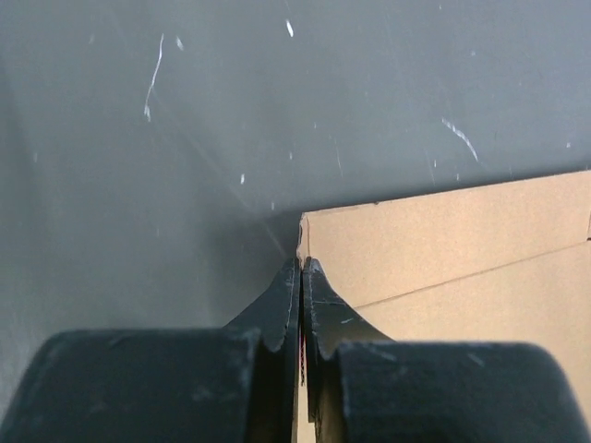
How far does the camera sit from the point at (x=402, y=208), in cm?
21.2 cm.
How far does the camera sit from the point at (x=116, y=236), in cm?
15.7 cm.
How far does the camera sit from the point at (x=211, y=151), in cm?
17.6 cm.
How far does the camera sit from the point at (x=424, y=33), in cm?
23.6 cm.
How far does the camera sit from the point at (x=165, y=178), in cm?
16.7 cm.
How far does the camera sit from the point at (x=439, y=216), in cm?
22.5 cm.
